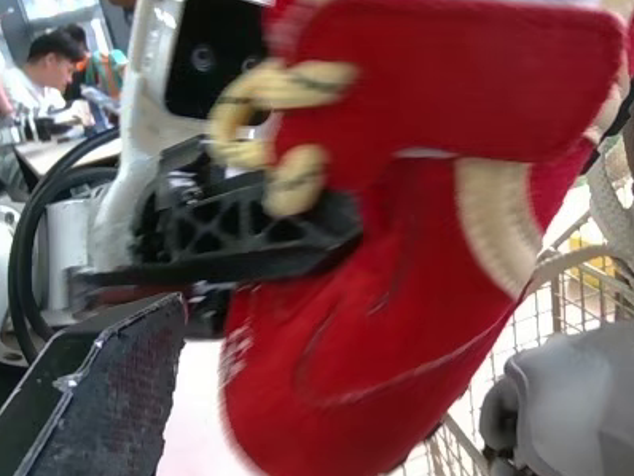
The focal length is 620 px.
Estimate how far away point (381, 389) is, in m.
0.11
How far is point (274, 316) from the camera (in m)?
0.14
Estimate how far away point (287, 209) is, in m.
0.09
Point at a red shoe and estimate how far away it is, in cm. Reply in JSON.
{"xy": [510, 21], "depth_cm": 7.4}
